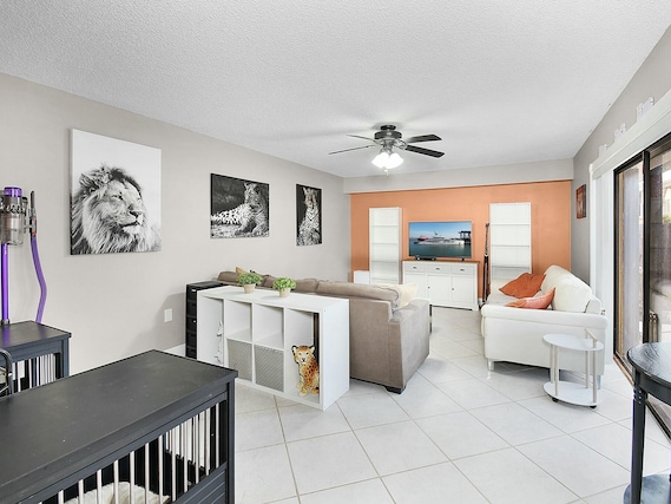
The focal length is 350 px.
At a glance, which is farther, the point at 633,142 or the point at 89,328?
the point at 89,328

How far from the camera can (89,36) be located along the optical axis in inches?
83.0

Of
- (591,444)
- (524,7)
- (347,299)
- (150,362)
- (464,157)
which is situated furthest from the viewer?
(464,157)

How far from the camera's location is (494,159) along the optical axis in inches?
211

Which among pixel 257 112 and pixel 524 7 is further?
pixel 257 112

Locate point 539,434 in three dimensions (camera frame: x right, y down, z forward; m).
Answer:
(1.35, 1.20, 2.28)

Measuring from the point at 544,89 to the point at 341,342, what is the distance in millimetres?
2598

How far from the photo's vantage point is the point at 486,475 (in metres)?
1.92

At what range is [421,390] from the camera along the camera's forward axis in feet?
9.77

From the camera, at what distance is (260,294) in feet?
10.5

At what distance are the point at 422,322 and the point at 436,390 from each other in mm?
642

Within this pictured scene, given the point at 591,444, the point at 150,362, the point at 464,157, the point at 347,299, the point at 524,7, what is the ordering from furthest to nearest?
the point at 464,157
the point at 347,299
the point at 591,444
the point at 524,7
the point at 150,362

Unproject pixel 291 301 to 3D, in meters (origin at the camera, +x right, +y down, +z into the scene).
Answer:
(-0.35, 0.41, 2.92)

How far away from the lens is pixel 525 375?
3.23m

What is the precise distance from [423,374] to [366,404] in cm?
79

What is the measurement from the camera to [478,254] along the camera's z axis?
6305 millimetres

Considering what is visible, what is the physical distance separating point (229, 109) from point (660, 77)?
320cm

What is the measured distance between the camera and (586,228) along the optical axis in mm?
4214

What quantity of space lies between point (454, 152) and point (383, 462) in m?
4.12

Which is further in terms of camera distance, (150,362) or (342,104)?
(342,104)

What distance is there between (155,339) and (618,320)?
465cm

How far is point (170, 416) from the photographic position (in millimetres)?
1044

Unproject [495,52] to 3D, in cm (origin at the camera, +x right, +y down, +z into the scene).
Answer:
(102, -127, 222)
